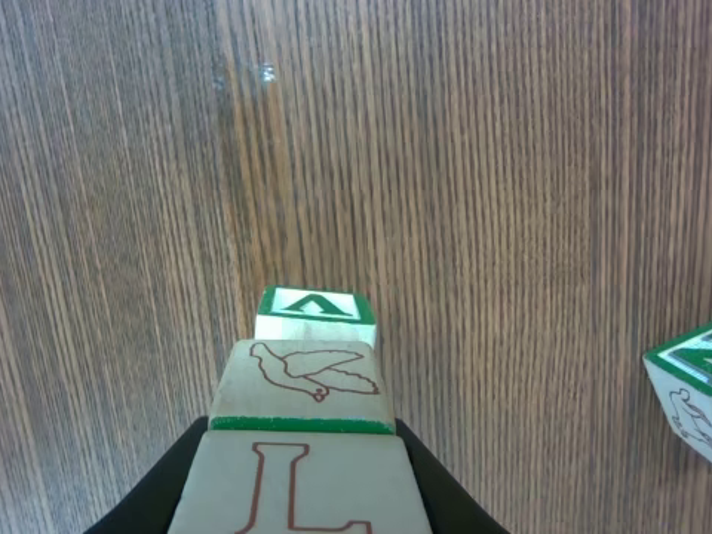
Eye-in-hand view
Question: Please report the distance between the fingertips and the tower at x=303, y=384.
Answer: 1.5 cm.

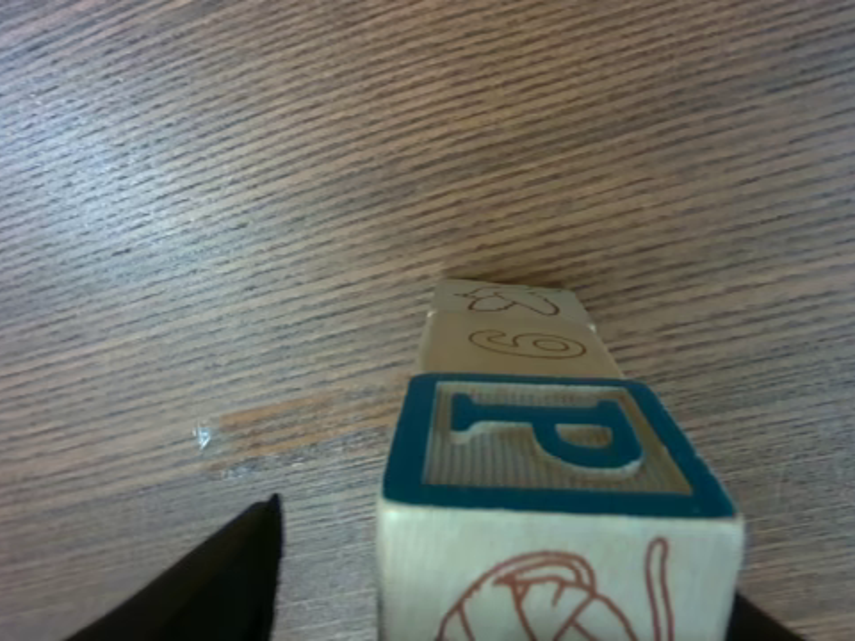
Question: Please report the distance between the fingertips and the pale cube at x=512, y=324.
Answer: 3.6 cm.

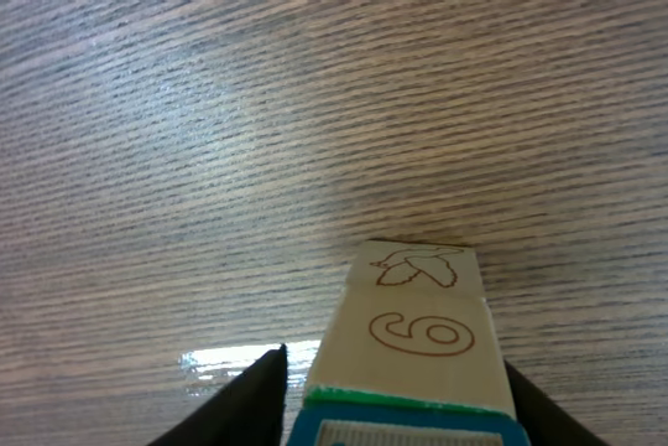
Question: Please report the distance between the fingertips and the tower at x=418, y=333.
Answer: 2.2 cm.

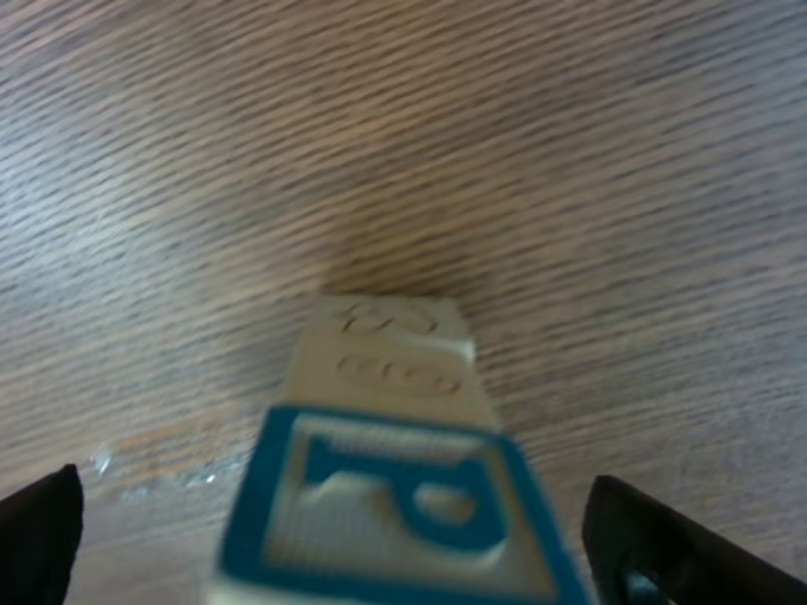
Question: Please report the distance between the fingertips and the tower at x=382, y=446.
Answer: 4.0 cm.

